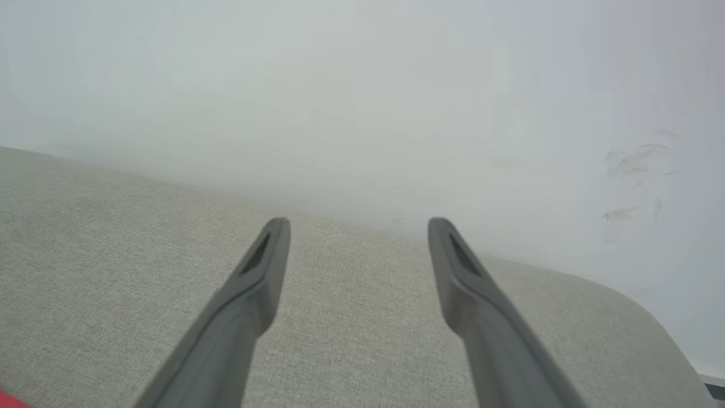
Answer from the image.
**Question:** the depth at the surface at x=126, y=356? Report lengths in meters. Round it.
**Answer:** 0.25 meters

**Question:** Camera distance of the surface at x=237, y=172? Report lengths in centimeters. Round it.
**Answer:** 68 centimeters

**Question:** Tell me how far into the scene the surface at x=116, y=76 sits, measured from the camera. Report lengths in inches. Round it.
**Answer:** 25 inches

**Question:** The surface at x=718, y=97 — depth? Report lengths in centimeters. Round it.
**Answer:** 48 centimeters

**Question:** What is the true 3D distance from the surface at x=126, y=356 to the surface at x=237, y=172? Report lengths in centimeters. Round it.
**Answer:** 47 centimeters

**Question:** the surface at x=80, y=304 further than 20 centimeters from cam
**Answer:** yes

